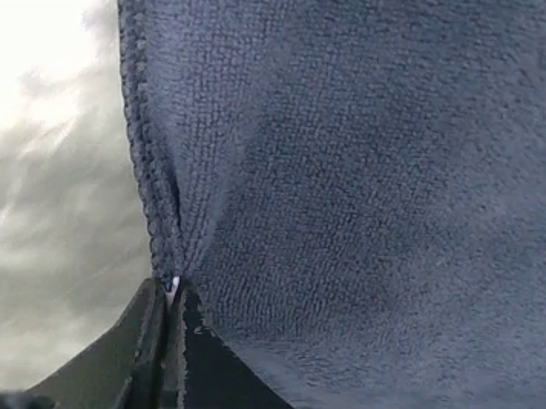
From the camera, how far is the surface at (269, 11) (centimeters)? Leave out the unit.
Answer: 11.8
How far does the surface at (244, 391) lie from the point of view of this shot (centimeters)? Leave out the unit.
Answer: 8.1
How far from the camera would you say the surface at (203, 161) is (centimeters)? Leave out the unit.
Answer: 13.1
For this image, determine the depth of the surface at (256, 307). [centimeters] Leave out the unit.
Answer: 15.3
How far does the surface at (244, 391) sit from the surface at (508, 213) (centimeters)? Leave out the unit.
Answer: 9.2
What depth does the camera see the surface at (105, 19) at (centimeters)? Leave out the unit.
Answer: 11.5
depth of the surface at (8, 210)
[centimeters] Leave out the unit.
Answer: 13.3
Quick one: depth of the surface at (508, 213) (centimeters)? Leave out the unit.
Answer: 14.8
